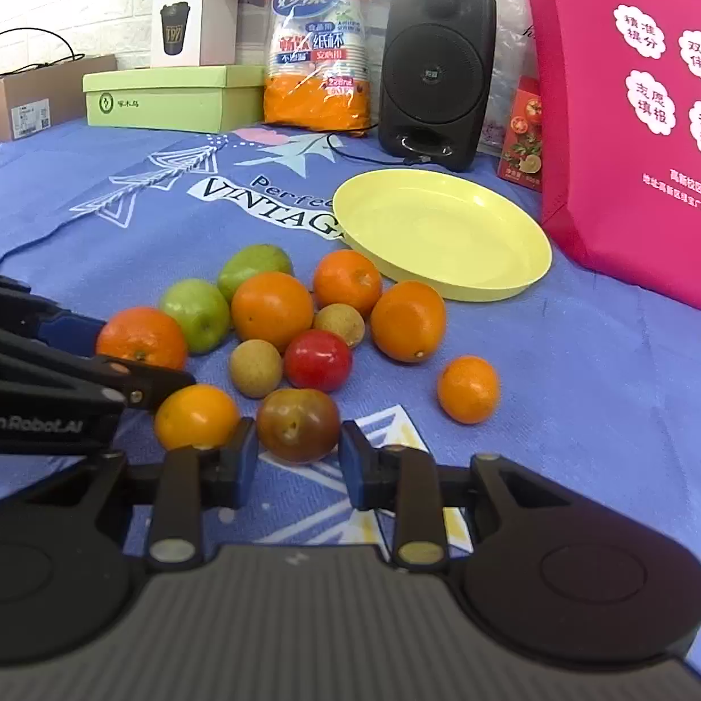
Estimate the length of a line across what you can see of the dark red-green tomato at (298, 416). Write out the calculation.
Physical size ≈ 2.5 cm
Edges: (298, 388), (298, 463)
Size in the image = 463 - 388 = 75 px
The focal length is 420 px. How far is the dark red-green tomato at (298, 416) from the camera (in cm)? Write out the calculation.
Distance = focal length * physical size / size in the image = 420 * 2.5 / 75 = 14.0 cm
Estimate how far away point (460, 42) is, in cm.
36.1
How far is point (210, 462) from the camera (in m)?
0.098
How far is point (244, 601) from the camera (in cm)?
4.6
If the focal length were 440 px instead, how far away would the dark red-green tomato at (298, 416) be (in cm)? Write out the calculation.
Distance = focal length * physical size / size in the image = 440 * 2.5 / 75 = 14.7 cm
